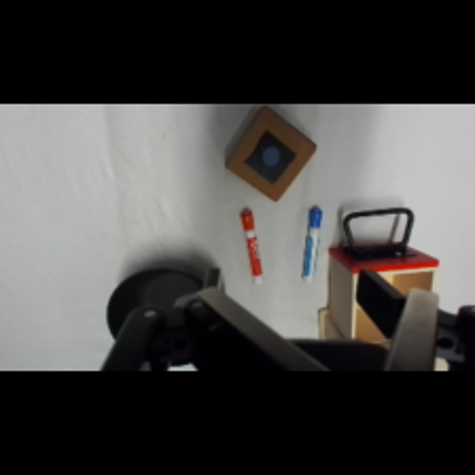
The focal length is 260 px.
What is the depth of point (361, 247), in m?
0.42
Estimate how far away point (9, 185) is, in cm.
37.2
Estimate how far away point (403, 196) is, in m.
0.41
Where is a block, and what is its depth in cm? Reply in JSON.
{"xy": [270, 153], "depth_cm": 34.1}
